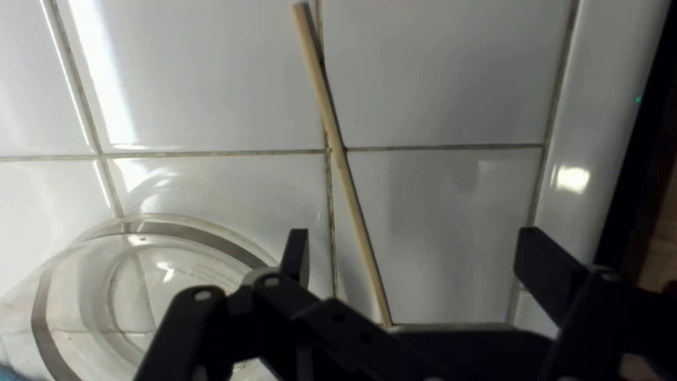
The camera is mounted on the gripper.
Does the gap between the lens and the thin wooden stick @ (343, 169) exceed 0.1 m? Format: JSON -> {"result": true}
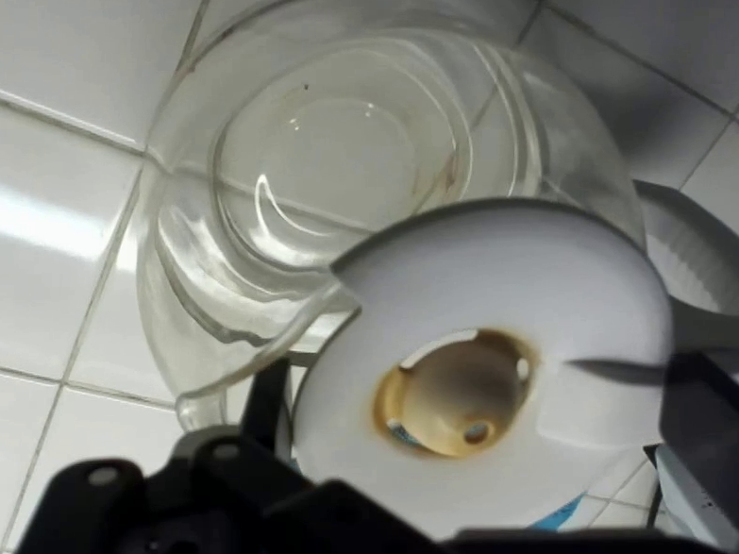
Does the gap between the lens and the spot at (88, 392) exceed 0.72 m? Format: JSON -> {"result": false}
